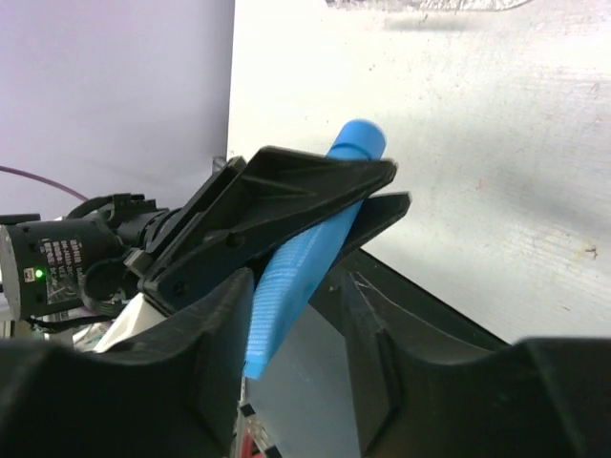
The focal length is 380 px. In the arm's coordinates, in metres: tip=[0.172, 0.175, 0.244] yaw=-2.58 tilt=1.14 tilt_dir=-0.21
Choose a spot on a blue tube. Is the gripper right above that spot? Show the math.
Blue tube: pixel (298, 267)
Spot straight below the gripper: (571, 221)
Offset right in the picture ≈ -0.015 m
Offset up in the picture ≈ -0.003 m
Picture right, in the arm's axes = (cos(yaw), sin(yaw)) = (cos(-2.58), sin(-2.58)) = (-0.846, -0.533)
Picture up, in the arm's axes = (-sin(yaw), cos(yaw)) = (0.533, -0.846)
Move = offset right * picture right + offset up * picture up = -0.015 * (-0.846, -0.533) + (-0.003) * (0.533, -0.846) = (0.011, 0.011) m
Target = tip + move = (0.172, 0.175) + (0.011, 0.011) = (0.183, 0.186) m
Distance to move = sqrt(0.011^2 + 0.011^2) = 0.016 m
Lined up (within 0.02 m)? 0.016 < 0.02, so yes
